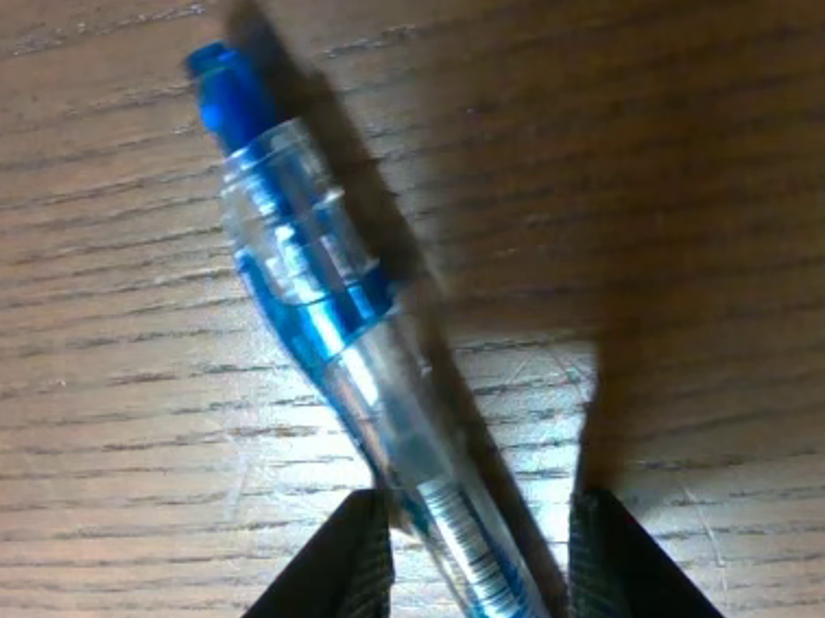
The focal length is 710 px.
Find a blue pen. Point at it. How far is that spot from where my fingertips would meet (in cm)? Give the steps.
Where the fingertips would meet: pixel (476, 545), depth ~ 9.5 cm
Blue pen: pixel (321, 289), depth ~ 8.0 cm
Forward = object depth - fingertip depth = 8.0 - 9.5 = -1.5 cm
Right of the fingertips ~ -1.7 cm
Down from the fingertips ~ -3.4 cm
Distance = sqrt(forward**2 + right**2 + down**2) = sqrt((-1.5)**2 + (-1.7)**2 + (-3.4)**2) = 4.1 cm
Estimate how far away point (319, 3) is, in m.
0.074
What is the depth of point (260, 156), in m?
0.077
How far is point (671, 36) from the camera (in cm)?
7.0
